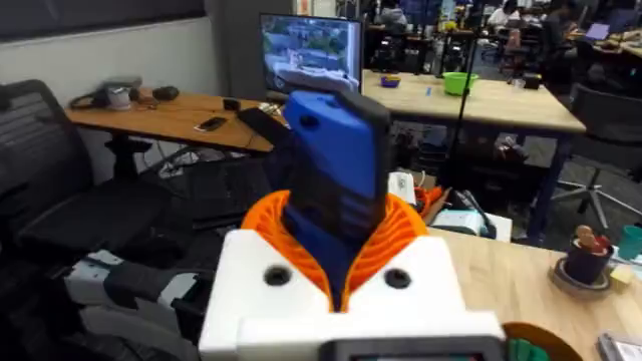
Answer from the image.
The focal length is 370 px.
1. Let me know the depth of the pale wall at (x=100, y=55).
214 centimeters
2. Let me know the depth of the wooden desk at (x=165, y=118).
179 centimeters
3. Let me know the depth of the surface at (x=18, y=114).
156 centimeters
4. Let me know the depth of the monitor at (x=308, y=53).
155 centimeters
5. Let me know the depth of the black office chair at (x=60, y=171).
168 centimeters
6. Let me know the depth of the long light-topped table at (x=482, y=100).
239 centimeters
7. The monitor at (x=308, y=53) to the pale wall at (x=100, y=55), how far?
138 centimeters
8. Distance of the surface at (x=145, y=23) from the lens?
240 centimeters
